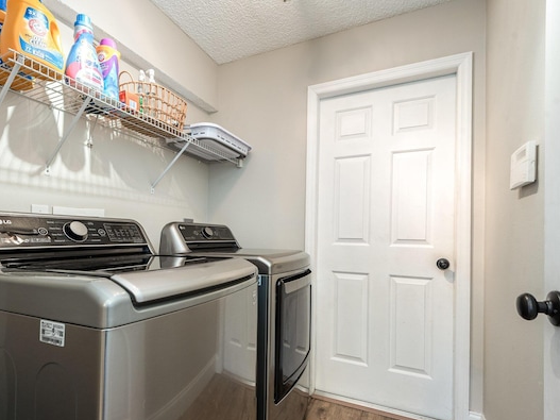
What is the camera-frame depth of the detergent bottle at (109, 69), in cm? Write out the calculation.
Edges: (105, 38), (116, 100)
Real size parallel to the image plane ≈ 26.8 cm
Size in pixels = sqrt((116 - 105)^2 + (100 - 38)^2) = 63 px
Focal length ≈ 300 px
Depth = focal length * real size / size in pixels = 300 * 26.8 / 63 = 127.6 cm
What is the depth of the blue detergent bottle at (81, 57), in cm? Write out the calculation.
Edges: (81, 13), (94, 90)
Real size parallel to the image plane ≈ 29.3 cm
Size in pixels = sqrt((94 - 81)^2 + (90 - 13)^2) = 78 px
Depth = focal length * real size / size in pixels = 300 * 29.3 / 78 = 112.7 cm
